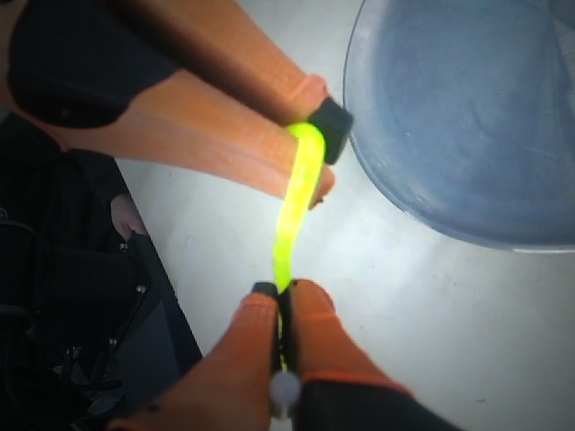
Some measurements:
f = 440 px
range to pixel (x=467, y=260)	24cm
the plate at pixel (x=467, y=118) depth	26cm
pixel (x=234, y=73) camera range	11cm
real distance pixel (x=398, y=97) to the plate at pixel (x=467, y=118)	5cm
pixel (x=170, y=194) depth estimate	53cm
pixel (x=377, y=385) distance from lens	7cm
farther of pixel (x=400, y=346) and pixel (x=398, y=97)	pixel (x=398, y=97)
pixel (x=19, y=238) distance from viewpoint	42cm
